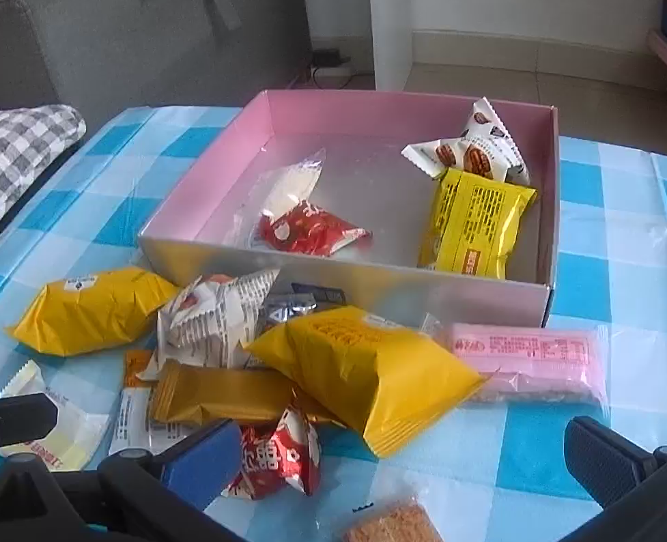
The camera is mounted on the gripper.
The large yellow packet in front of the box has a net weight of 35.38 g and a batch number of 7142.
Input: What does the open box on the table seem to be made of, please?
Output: Thin cardboard
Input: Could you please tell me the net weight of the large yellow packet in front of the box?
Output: 35.38 g
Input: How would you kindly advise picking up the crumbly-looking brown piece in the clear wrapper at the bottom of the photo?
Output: Grip it gently by the edges of its wrapper so the piece inside doesn't get crushed.
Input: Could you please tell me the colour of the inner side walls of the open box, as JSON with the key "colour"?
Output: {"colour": "pink"}
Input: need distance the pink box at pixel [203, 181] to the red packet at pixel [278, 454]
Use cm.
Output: Somewhere around 23.2 centimeters.
